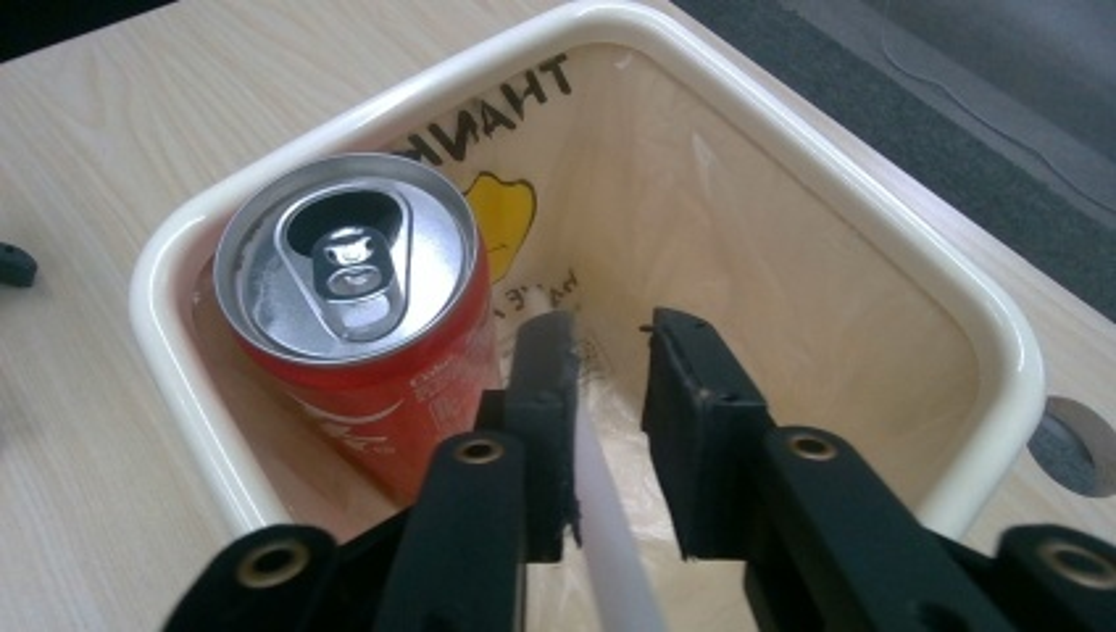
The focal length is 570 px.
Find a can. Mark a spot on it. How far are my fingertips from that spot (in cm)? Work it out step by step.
Where the fingertips would meet: pixel (601, 360), depth ≈ 11.2 cm
Can: pixel (351, 267), depth ≈ 11.9 cm
Ahead = object depth − fingertip depth = 11.9 − 11.2 = 0.7 cm
Right of the fingertips ≈ -5.2 cm
Down from the fingertips ≈ -1.9 cm
Straight-line distance = √(ahead² + right² + down²) = √(0.7² + (-5.2)² + (-1.9)²) = 5.6 cm
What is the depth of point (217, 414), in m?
0.11
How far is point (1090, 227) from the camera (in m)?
1.20
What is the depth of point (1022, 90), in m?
1.38
